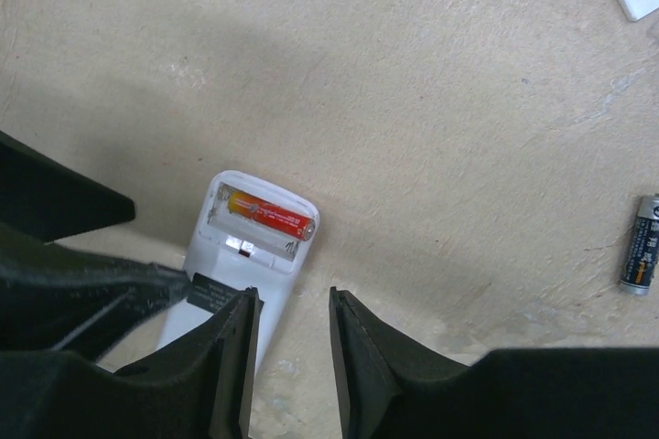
Put a dot at the midpoint of the reddish-orange battery at (250, 206) and the dark battery at (654, 210): is the reddish-orange battery at (250, 206) to the dot's left or right? Answer in JSON.

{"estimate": "left"}

If the gripper were lined up over the reddish-orange battery at (250, 206) but meant to reach the dark battery at (654, 210), which way should it shift in the image, right or left? Answer in JSON.

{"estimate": "right"}

